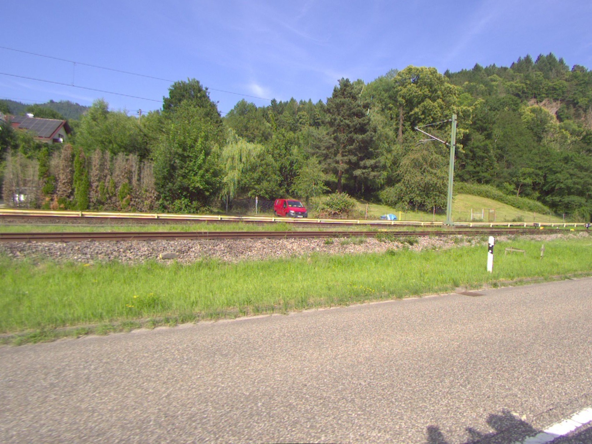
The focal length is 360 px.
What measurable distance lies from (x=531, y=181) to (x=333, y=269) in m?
85.8

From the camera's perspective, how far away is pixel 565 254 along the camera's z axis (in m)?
15.6

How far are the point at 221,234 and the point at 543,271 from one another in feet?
33.5

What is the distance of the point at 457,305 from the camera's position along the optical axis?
690cm

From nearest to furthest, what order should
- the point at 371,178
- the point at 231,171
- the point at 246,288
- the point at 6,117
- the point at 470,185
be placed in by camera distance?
the point at 246,288 < the point at 231,171 < the point at 6,117 < the point at 371,178 < the point at 470,185

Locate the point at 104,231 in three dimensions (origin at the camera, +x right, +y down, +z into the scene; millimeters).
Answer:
(-6004, 272, 11550)

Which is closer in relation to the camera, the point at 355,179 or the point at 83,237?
the point at 83,237

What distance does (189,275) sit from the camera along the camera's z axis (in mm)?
8264

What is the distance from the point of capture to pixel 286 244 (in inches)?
471

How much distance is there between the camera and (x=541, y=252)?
14.2m

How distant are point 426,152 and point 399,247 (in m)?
44.6

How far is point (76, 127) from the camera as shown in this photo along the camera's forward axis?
39634mm

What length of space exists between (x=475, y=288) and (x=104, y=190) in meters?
23.2

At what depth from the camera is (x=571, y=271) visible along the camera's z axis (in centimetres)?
1181

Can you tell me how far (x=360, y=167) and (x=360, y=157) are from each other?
3723 millimetres

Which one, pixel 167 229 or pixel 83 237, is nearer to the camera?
pixel 83 237

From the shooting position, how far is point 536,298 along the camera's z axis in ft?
25.3

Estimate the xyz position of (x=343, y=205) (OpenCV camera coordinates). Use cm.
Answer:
(493, -166, 3788)

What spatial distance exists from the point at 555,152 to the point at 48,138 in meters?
94.1

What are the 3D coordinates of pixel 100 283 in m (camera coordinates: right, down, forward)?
(-3.88, 1.18, 7.29)

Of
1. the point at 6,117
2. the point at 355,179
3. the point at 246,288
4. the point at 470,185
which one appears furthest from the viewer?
the point at 470,185

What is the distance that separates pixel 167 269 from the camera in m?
8.69
